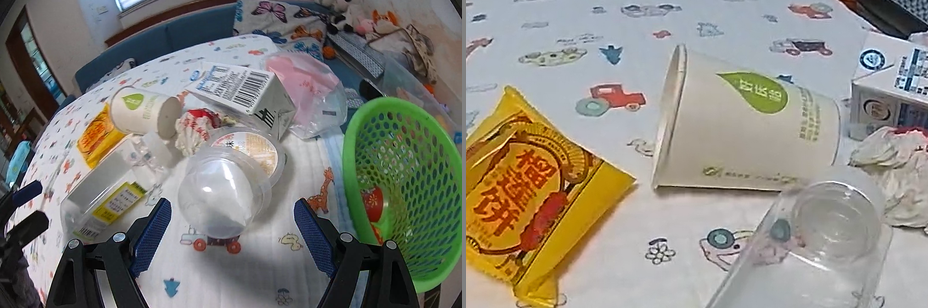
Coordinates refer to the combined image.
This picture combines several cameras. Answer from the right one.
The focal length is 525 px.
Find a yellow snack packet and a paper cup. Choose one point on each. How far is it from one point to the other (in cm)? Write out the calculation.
Yellow snack packet: at (512, 196), depth: about 21.4 cm
Paper cup: at (740, 132), depth: about 23.2 cm
Gap across the image: about 10.3 cm
Depth gap = 23.2 - 21.4 = 1.8 cm
Distance = sqrt(gap across the image^2 + depth gap^2) = sqrt(10.3^2 + 1.8^2) = 10.5 cm
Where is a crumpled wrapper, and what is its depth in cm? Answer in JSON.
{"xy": [910, 179], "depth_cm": 24.6}
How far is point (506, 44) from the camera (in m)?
0.374
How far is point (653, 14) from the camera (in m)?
0.429
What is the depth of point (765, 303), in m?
0.228
